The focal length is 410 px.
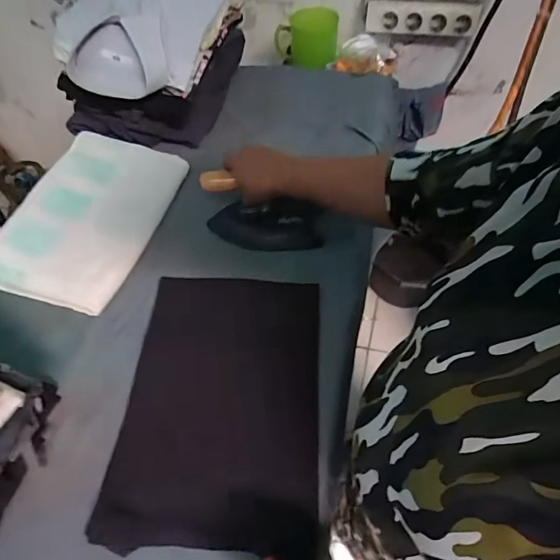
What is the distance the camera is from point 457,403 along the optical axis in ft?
0.820

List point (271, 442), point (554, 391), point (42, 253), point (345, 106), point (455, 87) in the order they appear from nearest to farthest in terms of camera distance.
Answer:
point (554, 391), point (42, 253), point (271, 442), point (345, 106), point (455, 87)

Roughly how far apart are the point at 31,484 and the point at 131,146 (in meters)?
0.576

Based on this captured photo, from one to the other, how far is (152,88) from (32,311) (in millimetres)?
405

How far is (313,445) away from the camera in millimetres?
732

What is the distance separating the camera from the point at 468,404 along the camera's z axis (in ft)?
0.801

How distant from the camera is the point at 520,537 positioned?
0.194m

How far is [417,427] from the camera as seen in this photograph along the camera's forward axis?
27.3 centimetres

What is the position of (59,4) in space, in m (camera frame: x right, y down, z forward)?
(-0.606, -0.749, 1.163)

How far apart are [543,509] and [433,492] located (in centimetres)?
6.3

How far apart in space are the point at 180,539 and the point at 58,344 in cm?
32.9

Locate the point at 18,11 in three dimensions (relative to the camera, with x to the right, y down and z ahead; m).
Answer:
(-0.738, -0.754, 1.198)

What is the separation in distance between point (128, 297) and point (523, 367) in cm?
53.4

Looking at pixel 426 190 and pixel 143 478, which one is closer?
pixel 426 190

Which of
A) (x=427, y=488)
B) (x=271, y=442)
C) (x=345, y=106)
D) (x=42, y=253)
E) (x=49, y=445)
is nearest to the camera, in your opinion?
(x=427, y=488)

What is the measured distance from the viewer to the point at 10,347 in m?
0.586

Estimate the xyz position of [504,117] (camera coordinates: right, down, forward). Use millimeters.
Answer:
(395, -283, 742)

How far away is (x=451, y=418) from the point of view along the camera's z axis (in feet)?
0.814

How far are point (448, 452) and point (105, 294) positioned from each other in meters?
0.524

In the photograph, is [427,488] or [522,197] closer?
[427,488]

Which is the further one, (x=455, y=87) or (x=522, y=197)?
(x=455, y=87)

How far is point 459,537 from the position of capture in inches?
8.52

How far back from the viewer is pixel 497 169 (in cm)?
33.6
